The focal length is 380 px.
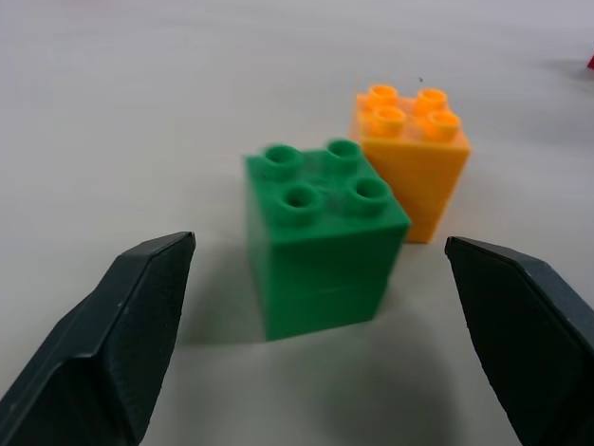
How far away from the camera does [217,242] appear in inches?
4.90

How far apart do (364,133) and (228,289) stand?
6.5 cm

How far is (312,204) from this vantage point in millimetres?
88

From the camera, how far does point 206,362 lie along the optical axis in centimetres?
9.8

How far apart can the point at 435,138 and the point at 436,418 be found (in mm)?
78

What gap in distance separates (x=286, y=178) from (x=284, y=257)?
2.3cm

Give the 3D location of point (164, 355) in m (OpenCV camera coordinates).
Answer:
(-0.027, 0.027, 0.076)

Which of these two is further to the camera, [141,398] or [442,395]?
[442,395]

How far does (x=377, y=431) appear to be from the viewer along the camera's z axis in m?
0.088

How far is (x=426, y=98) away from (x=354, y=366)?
9.0 cm

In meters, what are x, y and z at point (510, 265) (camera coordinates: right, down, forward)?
(0.042, 0.008, 0.073)

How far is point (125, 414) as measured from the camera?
61 millimetres

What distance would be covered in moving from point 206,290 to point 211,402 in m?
0.034

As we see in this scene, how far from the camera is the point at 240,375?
97mm

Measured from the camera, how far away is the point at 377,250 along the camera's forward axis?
0.091 meters

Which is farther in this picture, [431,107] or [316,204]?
[431,107]

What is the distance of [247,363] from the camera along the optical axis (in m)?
0.100

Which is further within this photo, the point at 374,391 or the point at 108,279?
the point at 374,391

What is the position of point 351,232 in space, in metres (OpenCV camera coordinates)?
(0.012, 0.002, 0.086)

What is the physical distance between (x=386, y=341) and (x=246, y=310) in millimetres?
42

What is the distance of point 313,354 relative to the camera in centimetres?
10.3
